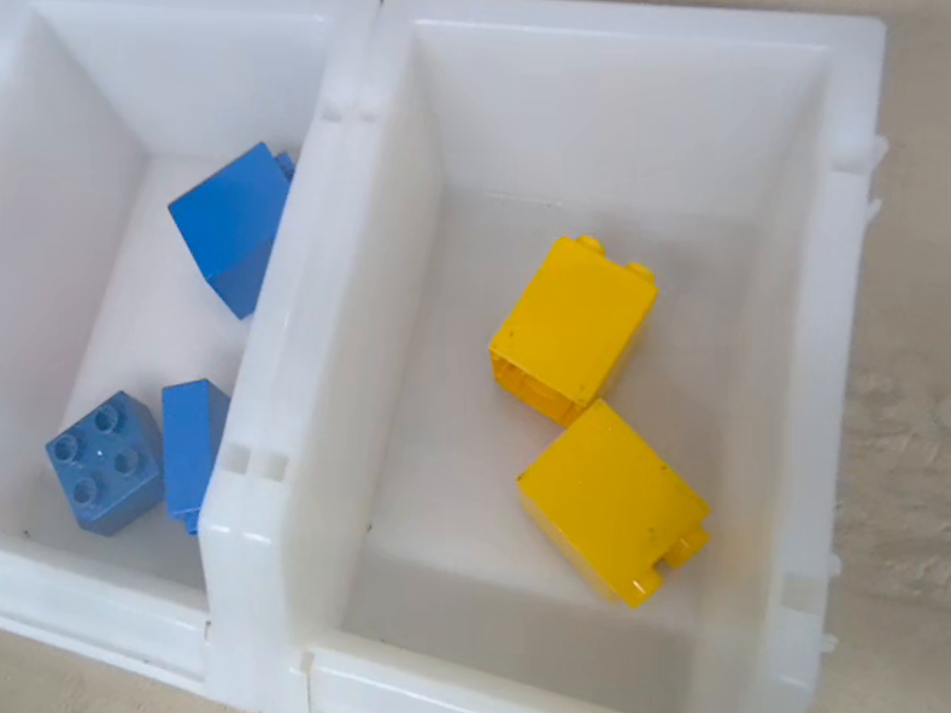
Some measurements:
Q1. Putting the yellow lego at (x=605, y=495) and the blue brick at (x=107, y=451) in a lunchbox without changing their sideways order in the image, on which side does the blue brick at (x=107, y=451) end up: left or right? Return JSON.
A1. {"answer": "left"}

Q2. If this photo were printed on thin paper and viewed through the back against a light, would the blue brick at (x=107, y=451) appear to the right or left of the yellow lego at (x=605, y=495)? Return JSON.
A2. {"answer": "right"}

